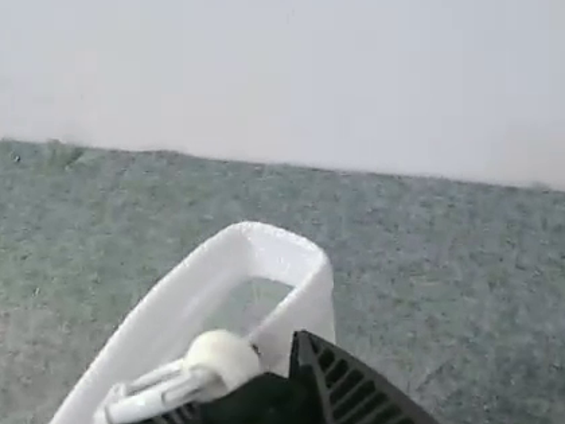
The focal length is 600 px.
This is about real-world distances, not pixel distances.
How much is the distance from point [80, 296] to point [361, 403]? Tell me briefly. I'd say 46.5 centimetres.
Depth reading at point [110, 290]? Tell me briefly. Estimated at 52.7 centimetres.
Which one's further back, point [80, 296] or point [3, 415]? Tell me briefly. Looks like point [80, 296].
Checking: how far is point [464, 143] from point [3, 415]? Tell me briefly. Roughly 41.4 centimetres in a straight line.
distance from point [341, 412] to point [474, 174]? Tell me briefly. It comes to 46.5 centimetres.
Between point [474, 174] and point [341, 412], which is at greater depth? Tell me briefly. Point [474, 174], it's more distant.
Point [361, 403] is it farther from camera than point [464, 143]? (yes/no) No.
